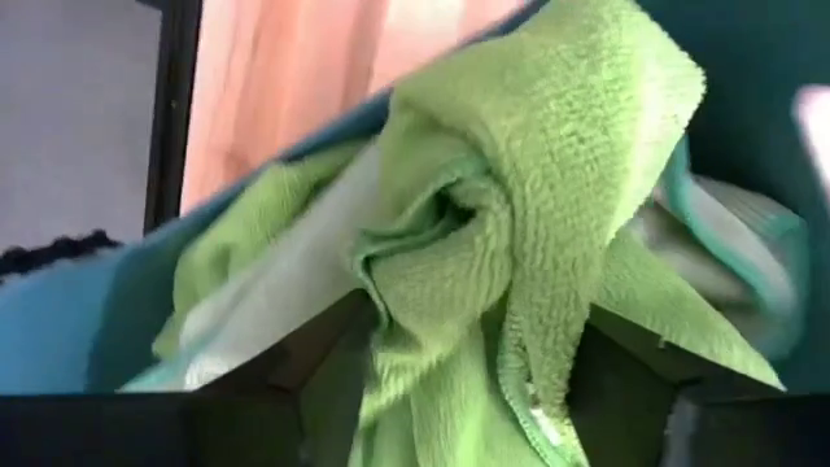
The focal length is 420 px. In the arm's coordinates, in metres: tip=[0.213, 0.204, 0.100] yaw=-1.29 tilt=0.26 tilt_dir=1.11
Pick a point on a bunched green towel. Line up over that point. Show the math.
Bunched green towel: at (520, 195)
Where the gripper would land: (463, 304)
Error right in the picture ≈ 0.013 m
Error up in the picture ≈ 0.030 m
Picture right, in the arm's axes = (cos(yaw), sin(yaw)) = (cos(-1.29), sin(-1.29)) = (0.277, -0.961)
Picture up, in the arm's axes = (-sin(yaw), cos(yaw)) = (0.961, 0.277)
Move = error right × picture right + error up × picture up = 0.013 × (0.277, -0.961) + 0.030 × (0.961, 0.277) = (0.032, -0.004) m
Goal = tip + move = (0.213, 0.204) + (0.032, -0.004) = (0.245, 0.200) m
Length of the move = √(0.032² + (-0.004)²) = 0.032 m
Lined up already (within 0.02 m)? 0.032 ≥ 0.02, so no
